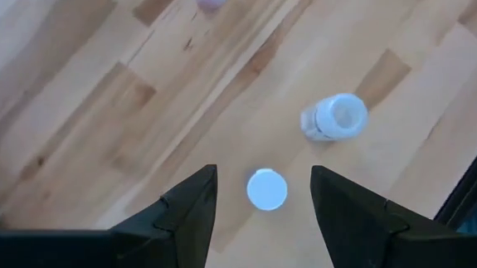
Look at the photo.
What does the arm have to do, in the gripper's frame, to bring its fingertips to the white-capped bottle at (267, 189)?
0.5 centimeters right, 4.6 centimeters down, 6.5 centimeters forward
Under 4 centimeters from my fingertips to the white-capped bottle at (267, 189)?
No
